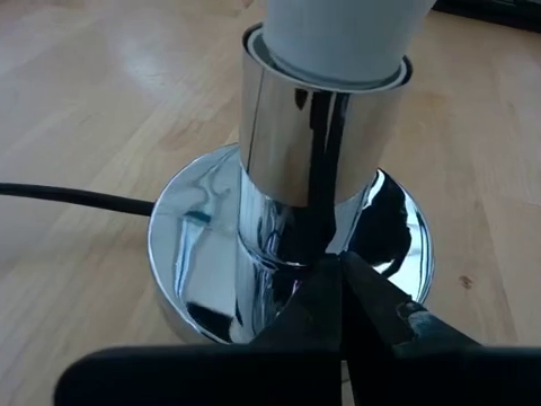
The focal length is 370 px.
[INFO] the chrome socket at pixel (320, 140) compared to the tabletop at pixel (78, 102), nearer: chrome socket
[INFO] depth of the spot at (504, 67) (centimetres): 29.1
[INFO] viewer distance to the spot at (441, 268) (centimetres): 14.0
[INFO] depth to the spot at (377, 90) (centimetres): 7.4
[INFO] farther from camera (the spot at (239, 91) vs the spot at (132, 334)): spot at (239, 91)
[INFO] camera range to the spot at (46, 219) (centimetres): 14.6
